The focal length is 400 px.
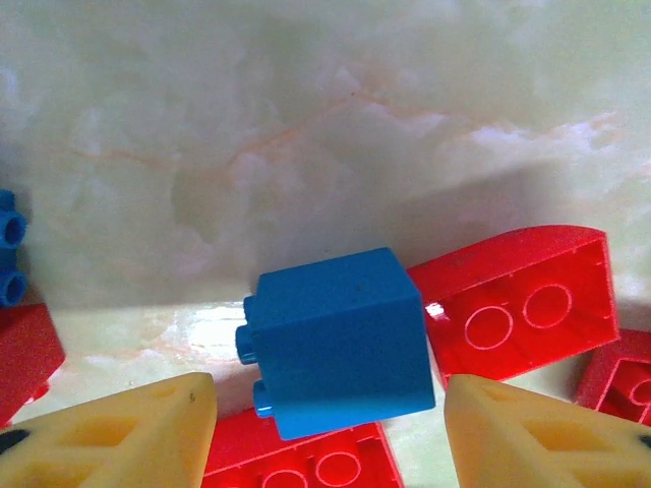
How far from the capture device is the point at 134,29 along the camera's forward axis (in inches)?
3.70

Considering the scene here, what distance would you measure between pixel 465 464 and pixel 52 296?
4.53 inches

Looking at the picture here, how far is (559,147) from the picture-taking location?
0.111 meters

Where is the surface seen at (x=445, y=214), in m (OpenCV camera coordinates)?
(0.034, -0.008, 0.114)

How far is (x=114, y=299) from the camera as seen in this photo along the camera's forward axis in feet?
0.376

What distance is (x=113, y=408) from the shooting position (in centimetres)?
7.2

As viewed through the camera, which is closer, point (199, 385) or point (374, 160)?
point (199, 385)

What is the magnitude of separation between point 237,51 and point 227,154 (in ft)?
0.082

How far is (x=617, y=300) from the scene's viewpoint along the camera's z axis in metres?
0.128

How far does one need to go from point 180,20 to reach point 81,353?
0.098m

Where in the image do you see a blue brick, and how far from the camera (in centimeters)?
[336, 341], 8.8 centimeters

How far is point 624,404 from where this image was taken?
0.119 m

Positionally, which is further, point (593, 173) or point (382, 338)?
point (593, 173)

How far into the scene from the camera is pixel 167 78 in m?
0.098

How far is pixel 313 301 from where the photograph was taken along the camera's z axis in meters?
0.093

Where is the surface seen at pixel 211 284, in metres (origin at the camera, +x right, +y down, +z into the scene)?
(-0.033, 0.012, 0.115)

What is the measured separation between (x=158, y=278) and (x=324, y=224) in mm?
50
